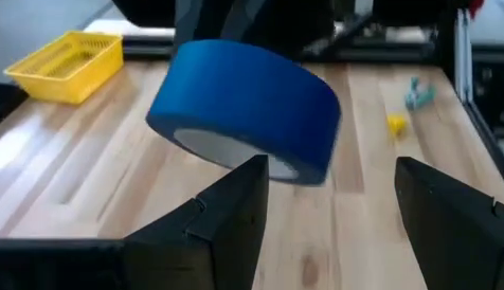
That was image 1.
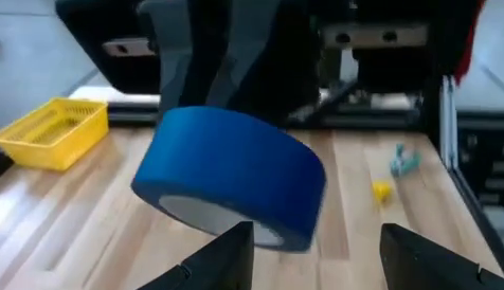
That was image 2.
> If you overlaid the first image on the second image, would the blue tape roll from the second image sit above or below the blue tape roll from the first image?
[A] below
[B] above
[A] below
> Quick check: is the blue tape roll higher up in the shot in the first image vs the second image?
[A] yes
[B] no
[A] yes
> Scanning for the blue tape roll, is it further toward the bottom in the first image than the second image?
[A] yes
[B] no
[B] no
